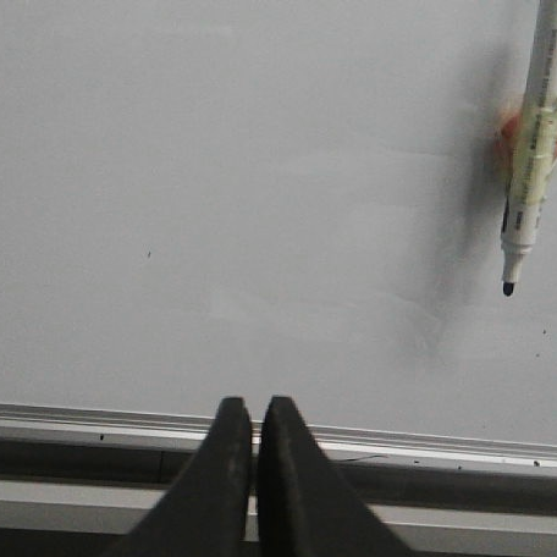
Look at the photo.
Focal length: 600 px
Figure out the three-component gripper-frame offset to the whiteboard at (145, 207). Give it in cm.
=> left by 4.8 centimetres / up by 0.4 centimetres / forward by 16.2 centimetres
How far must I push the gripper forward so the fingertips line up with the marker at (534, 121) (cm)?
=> 15.6 centimetres
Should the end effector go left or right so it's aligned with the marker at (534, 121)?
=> right
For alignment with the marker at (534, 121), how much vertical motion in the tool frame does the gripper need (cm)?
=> up by 4.1 centimetres
